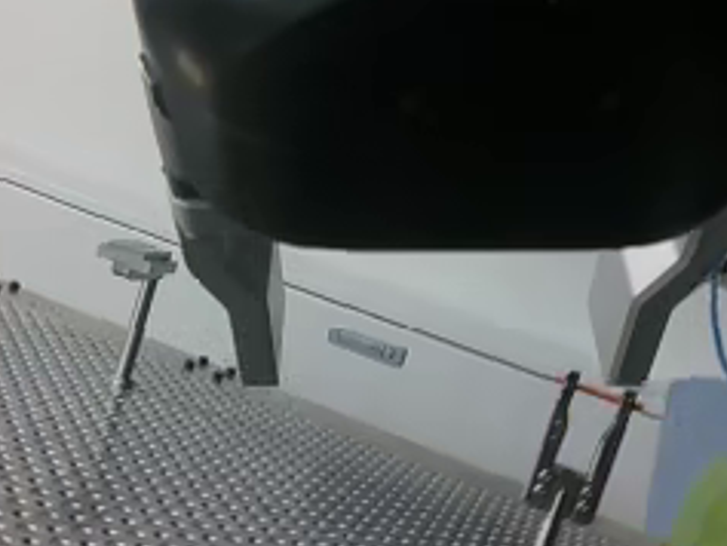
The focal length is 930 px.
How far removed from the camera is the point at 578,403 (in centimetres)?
121.8

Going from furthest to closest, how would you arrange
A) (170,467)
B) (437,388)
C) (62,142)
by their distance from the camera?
(62,142) → (437,388) → (170,467)

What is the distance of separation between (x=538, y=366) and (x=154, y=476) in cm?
79.2

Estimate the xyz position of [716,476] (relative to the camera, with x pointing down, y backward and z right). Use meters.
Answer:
(0.173, -0.782, 0.299)

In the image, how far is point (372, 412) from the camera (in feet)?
4.298

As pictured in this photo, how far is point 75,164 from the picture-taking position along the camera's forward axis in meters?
1.661

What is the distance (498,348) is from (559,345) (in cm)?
14.5

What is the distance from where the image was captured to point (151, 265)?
68.0 cm

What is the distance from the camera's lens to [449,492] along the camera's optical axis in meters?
0.728

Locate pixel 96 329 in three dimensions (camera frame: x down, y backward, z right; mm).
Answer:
(54, -880, -252)

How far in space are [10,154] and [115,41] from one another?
0.921 ft

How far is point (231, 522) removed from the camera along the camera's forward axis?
0.545 m

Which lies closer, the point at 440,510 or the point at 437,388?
the point at 440,510

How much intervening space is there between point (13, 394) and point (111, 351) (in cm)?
18.5

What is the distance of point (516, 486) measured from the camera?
2.617 ft

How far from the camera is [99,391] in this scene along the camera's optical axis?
0.708 meters

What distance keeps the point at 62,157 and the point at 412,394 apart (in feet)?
2.618

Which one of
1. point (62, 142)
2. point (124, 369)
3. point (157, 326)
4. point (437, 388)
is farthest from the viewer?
point (62, 142)

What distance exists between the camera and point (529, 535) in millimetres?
683

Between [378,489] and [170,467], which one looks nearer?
[170,467]

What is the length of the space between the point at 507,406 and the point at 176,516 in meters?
0.787

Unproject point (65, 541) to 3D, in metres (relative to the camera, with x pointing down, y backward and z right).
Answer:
(0.135, -0.463, -0.149)

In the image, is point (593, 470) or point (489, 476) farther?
point (489, 476)
